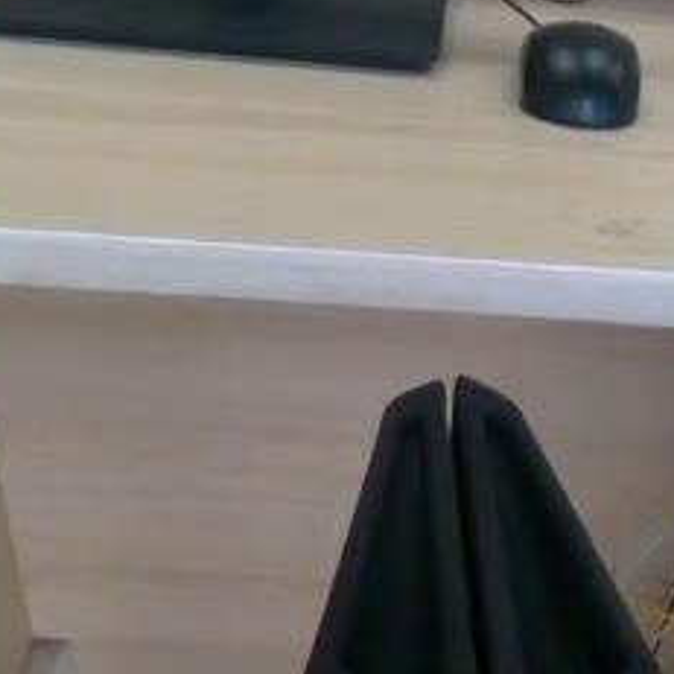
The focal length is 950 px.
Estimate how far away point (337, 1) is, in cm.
48.0
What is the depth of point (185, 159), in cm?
33.5
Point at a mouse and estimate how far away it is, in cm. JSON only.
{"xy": [579, 62], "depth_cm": 38.6}
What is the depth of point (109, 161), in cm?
32.8
